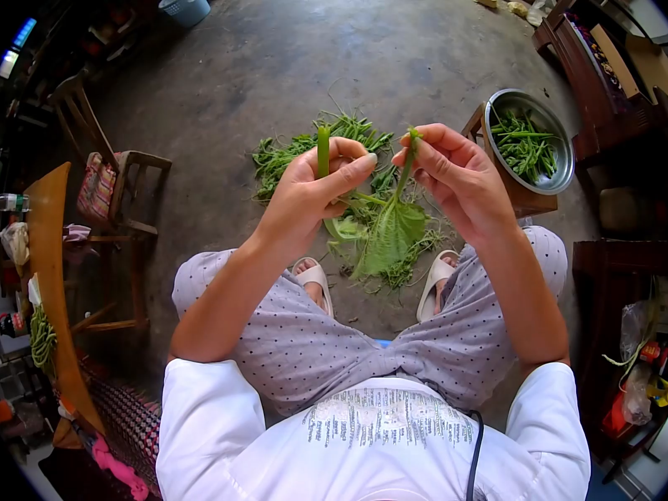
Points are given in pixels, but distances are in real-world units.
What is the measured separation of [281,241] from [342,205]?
0.070m

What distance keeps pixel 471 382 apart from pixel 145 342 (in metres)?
1.283

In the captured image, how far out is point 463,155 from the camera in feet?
0.636

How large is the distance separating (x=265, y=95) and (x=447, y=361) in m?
1.024

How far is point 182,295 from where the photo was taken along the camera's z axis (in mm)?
316

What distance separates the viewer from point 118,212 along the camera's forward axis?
0.681 metres

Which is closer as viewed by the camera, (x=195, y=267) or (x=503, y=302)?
(x=503, y=302)

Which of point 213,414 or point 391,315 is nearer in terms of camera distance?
point 213,414

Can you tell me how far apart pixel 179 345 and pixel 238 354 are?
105mm

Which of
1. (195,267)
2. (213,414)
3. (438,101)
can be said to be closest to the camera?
(213,414)

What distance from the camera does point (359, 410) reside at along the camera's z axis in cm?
25.8

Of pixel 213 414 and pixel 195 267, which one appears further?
pixel 195 267

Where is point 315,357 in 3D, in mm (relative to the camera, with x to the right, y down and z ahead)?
(-32, 182, 413)

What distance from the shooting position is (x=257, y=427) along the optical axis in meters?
0.231

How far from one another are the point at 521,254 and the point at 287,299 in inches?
14.49

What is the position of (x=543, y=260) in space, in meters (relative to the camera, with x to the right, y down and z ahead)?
(0.275, 0.013, 0.256)

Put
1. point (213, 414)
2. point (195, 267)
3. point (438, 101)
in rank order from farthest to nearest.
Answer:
point (438, 101), point (195, 267), point (213, 414)

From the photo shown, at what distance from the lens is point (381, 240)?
0.650 ft

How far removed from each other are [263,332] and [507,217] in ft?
1.142

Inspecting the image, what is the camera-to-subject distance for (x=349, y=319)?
2.666ft

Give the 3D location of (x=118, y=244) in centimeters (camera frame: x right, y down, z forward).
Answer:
(-109.7, -3.0, 96.0)

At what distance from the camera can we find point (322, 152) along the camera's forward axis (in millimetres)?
199

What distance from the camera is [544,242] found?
0.263m
